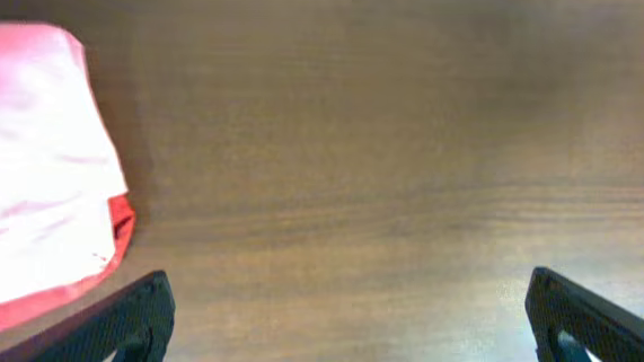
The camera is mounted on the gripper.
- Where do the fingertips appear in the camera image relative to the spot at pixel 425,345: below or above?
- The fingertips appear above the spot at pixel 425,345 in the camera image.
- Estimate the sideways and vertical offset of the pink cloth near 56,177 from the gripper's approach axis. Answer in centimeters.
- It's 23.5 cm to the left and 6.8 cm down in the gripper's frame.
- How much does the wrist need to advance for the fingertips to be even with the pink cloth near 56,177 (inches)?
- Close to 7.1 in.
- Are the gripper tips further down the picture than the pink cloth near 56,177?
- Yes.
